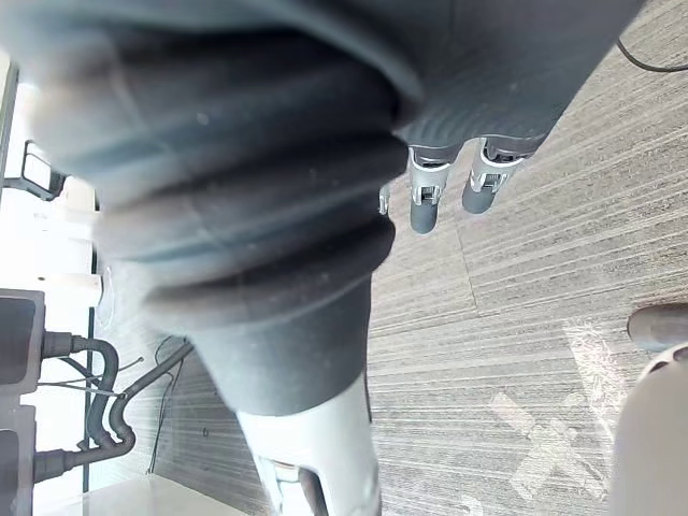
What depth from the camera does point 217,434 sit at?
1.153 meters

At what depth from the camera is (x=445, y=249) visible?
0.663 m

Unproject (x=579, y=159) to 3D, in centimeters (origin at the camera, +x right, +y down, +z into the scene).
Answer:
(39.2, -17.9, 52.4)

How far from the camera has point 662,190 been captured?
1.507 feet

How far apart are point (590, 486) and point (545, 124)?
0.640m

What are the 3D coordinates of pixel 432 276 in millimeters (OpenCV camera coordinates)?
(202, 13, 679)

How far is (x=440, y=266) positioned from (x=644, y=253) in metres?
0.308

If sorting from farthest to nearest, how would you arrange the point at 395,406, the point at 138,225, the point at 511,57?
the point at 395,406, the point at 511,57, the point at 138,225

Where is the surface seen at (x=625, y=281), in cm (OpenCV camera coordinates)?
(43.0, 1.6, 48.3)

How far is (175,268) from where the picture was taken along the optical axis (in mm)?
52

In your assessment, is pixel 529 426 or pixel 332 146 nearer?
pixel 332 146

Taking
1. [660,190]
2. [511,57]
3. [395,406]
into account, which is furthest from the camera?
[395,406]

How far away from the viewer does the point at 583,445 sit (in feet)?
1.672

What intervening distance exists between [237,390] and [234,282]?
0.084 ft

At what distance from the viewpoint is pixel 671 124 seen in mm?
455

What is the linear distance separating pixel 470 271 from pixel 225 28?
25.48 inches

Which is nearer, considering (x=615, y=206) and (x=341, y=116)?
(x=341, y=116)

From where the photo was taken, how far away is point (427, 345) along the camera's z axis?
68.1 centimetres

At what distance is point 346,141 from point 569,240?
605mm

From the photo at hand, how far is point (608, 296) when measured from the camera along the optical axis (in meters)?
0.495

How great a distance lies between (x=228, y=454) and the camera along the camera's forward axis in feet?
3.608

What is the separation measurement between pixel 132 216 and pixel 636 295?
63.7 cm

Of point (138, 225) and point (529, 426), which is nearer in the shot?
point (138, 225)
